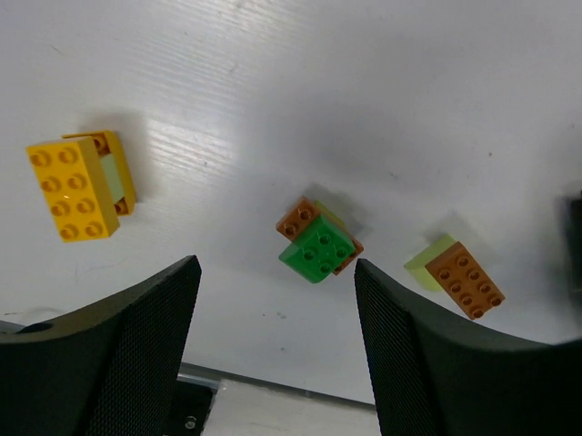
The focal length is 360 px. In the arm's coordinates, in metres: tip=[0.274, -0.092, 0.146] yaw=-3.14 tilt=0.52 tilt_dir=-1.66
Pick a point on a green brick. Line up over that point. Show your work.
Green brick: pixel (318, 250)
Spot straight below the gripper: (274, 179)
Error right in the image ≈ 0.031 m
Error up in the image ≈ -0.039 m
Image right, in the arm's axes = (cos(yaw), sin(yaw)) = (cos(-3.14), sin(-3.14)) = (-1.000, -0.002)
Image up, in the arm's axes = (-sin(yaw), cos(yaw)) = (0.002, -1.000)
Move = error right × image right + error up × image up = 0.031 × (-1.000, -0.002) + (-0.039) × (0.002, -1.000) = (-0.031, 0.039) m
Target = tip + move = (0.274, -0.092) + (-0.031, 0.039) = (0.243, -0.053) m
Distance to move = √((-0.031)² + 0.039²) = 0.050 m
Already lined up (within 0.02 m)? 0.050 ≥ 0.02, so no
